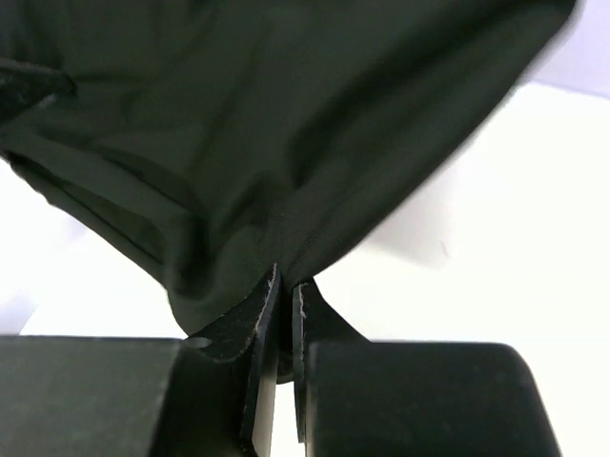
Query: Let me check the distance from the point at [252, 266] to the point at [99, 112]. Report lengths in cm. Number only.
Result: 16.1
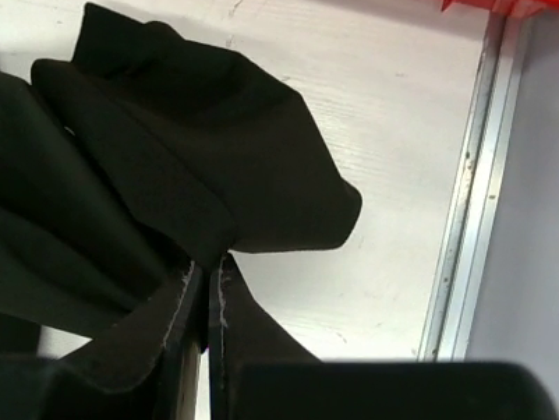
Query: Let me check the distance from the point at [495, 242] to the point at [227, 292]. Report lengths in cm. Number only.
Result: 30.8
